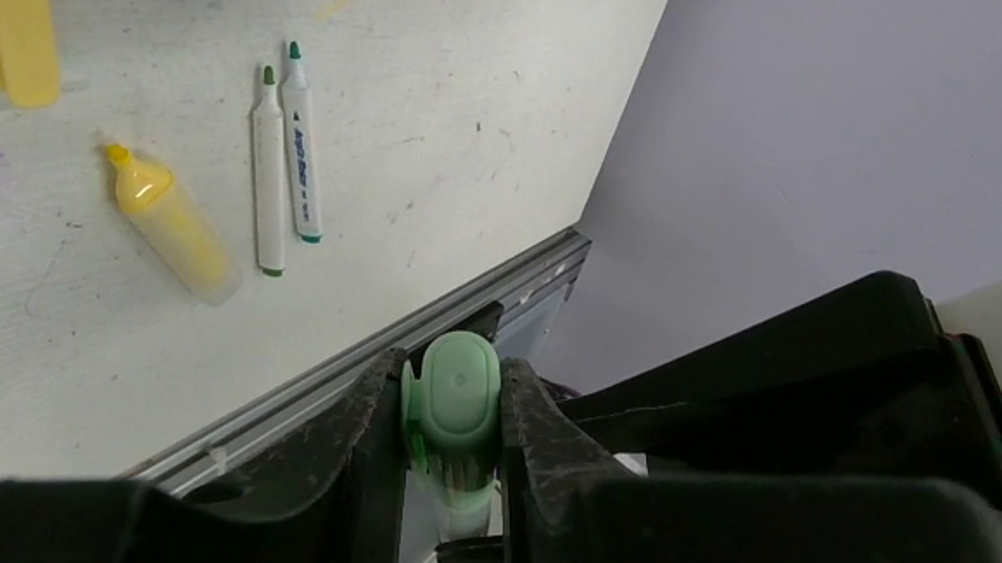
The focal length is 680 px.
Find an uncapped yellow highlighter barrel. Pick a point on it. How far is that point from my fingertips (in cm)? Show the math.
Where the fingertips would meet: at (456, 369), depth ≈ 14.9 cm
Uncapped yellow highlighter barrel: at (170, 223), depth ≈ 26.9 cm
Forward = object depth − fingertip depth = 26.9 − 14.9 = 12.0 cm
Right of the fingertips ≈ -11.9 cm
Down from the fingertips ≈ -4.5 cm
Distance = √(forward² + right² + down²) = √(12.0² + (-11.9)² + (-4.5)²) = 17.5 cm
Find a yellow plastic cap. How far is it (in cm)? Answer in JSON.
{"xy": [2, 11], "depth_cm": 18.0}
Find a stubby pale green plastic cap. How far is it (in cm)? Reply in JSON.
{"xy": [460, 391], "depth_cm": 12.4}
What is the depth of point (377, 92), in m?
0.355
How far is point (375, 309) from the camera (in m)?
0.480
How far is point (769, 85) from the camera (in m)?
0.640
